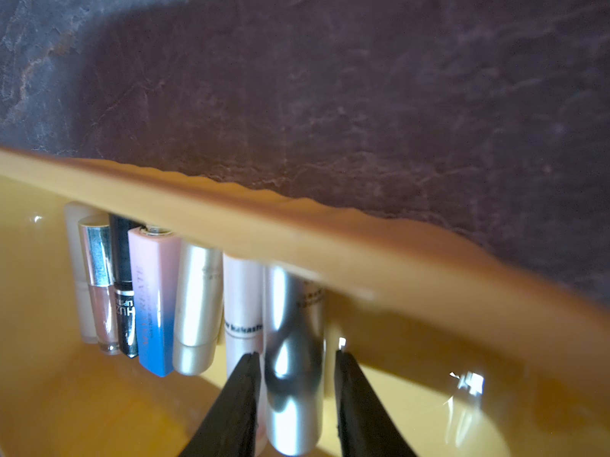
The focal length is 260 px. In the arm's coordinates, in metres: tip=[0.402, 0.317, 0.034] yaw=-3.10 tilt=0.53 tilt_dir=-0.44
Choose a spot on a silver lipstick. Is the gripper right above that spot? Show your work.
Silver lipstick: pixel (292, 412)
Spot straight below the gripper: (295, 369)
Offset right in the image ≈ 0.003 m
Offset up in the image ≈ -0.010 m
Image right, in the arm's axes = (cos(yaw), sin(yaw)) = (cos(-3.10), sin(-3.10)) = (-0.999, -0.042)
Image up, in the arm's axes = (-sin(yaw), cos(yaw)) = (0.042, -0.999)
Move = offset right × image right + offset up × image up = 0.003 × (-0.999, -0.042) + (-0.010) × (0.042, -0.999) = (-0.003, 0.010) m
New position = tip + move = (0.402, 0.317) + (-0.003, 0.010) = (0.399, 0.327) m
Length of the move = √((-0.003)² + 0.010²) = 0.010 m
Lined up (within 0.02 m)? 0.010 < 0.02, so yes
